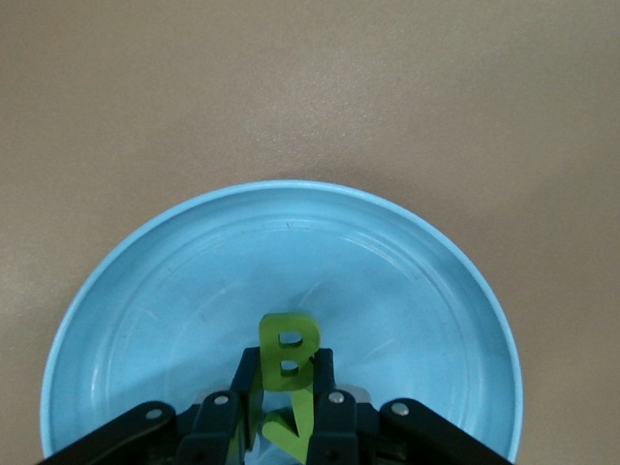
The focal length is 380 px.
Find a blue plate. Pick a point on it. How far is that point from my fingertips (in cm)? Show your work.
Where the fingertips would meet: pixel (287, 370), depth ≈ 16.4 cm
Blue plate: pixel (158, 326), depth ≈ 16.6 cm
Ahead = object depth - fingertip depth = 16.6 - 16.4 = 0.2 cm
Right of the fingertips ≈ -5.8 cm
Down from the fingertips ≈ -1.8 cm
Distance = √(ahead² + right² + down²) = √(0.2² + (-5.8)² + (-1.8)²) = 6.1 cm
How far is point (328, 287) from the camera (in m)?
0.169
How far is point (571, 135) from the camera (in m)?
0.172
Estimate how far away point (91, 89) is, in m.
0.161
